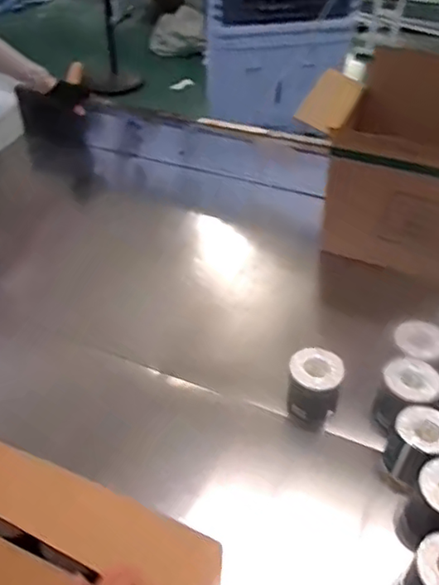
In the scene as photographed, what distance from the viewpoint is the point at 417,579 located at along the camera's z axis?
30.80 inches

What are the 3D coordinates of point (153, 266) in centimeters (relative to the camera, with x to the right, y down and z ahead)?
(-24.3, -9.3, 203.5)

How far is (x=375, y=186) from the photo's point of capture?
1203mm

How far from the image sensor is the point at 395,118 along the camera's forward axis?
114.4 centimetres

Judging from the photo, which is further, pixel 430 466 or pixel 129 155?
pixel 129 155

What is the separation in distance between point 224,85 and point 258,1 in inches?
14.30

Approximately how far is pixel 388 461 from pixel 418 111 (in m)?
0.653

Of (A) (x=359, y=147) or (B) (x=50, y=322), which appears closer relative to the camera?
(A) (x=359, y=147)

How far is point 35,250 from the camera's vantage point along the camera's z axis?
1.862m

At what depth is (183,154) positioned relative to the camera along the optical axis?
6.236 ft

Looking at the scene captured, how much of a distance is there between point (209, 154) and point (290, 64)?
2.971ft

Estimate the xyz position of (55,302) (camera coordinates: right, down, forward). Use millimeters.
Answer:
(-578, 34, 1922)

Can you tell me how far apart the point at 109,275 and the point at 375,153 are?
3.644 ft

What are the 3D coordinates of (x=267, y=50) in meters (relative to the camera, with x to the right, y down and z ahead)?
(0.203, -1.056, 2.557)

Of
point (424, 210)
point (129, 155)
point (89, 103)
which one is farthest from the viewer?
point (129, 155)

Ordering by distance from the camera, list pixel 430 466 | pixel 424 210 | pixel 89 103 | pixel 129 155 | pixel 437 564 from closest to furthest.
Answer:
pixel 437 564 < pixel 430 466 < pixel 424 210 < pixel 89 103 < pixel 129 155

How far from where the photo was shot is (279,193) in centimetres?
221.5

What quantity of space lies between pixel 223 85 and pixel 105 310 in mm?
1269

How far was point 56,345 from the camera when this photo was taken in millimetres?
1973

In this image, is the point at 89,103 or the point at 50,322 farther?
the point at 50,322

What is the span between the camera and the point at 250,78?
2.624 m

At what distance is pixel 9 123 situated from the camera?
2668 mm

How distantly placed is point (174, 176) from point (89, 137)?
1.024ft
